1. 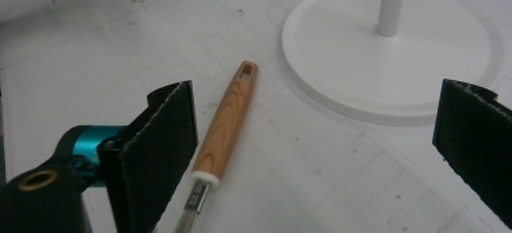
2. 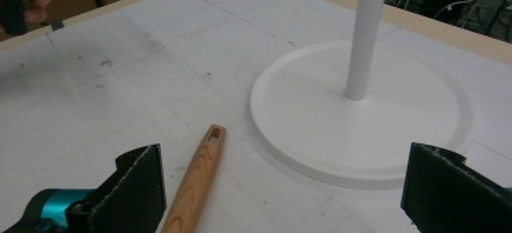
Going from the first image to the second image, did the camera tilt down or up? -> Up.
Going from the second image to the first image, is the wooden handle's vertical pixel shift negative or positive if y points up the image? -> Positive.
